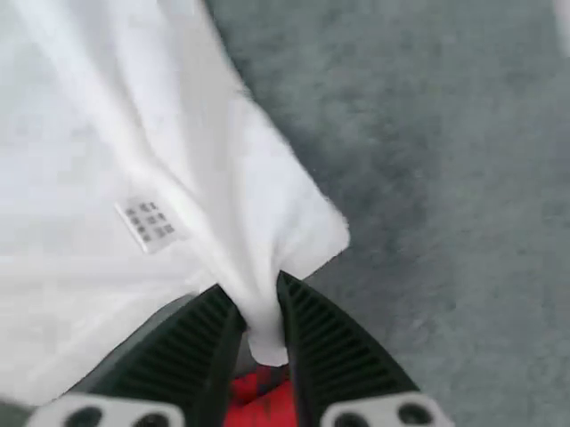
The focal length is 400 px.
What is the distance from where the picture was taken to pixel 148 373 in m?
0.084

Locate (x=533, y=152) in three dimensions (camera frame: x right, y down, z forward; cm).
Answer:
(17.1, -4.4, 28.7)

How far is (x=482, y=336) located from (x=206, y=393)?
0.934ft

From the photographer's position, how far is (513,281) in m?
0.309

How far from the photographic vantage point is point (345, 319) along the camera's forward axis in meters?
0.105

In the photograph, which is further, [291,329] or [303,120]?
[303,120]

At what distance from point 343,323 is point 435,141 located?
180mm

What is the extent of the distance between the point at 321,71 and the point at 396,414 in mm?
176

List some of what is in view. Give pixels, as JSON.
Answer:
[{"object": "small label", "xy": [152, 222]}]

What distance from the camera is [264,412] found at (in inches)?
8.71

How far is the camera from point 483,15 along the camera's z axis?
24.4 cm

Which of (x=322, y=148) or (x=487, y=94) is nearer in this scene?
(x=322, y=148)

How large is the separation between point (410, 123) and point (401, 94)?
0.059 feet

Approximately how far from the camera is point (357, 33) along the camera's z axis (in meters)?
0.214

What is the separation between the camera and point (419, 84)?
0.776ft

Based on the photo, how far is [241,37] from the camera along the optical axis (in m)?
0.191

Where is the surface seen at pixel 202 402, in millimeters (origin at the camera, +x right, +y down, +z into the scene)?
(-18, 38, 80)

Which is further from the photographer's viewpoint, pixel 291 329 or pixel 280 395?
pixel 280 395
